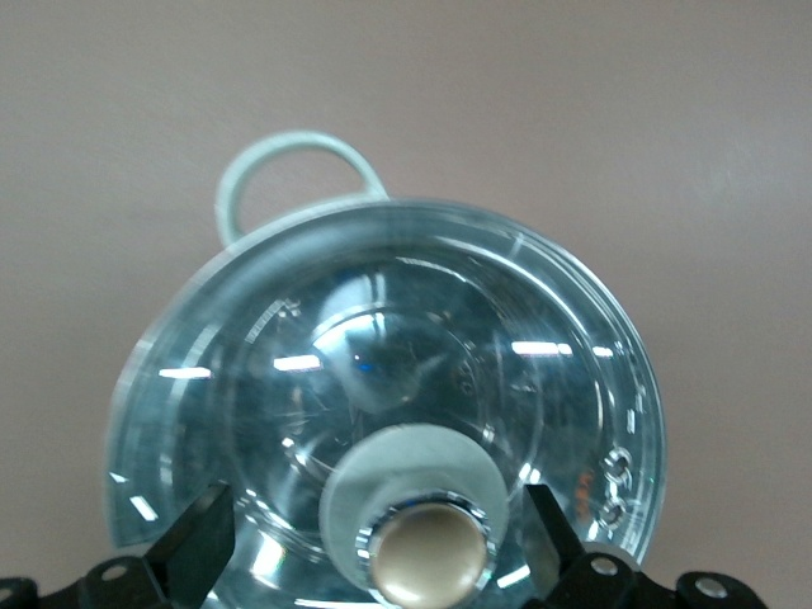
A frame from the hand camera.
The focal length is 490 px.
Must the end effector translate rightward to align with the tan knob near (429, 551)?
Yes
Report the tan knob near (429, 551)'s offset above or below the gripper's aim line in the gripper frame. In inches, please.
Down by 0.6 inches
depth of the tan knob near (429, 551)
In inches, please.
6.2 inches
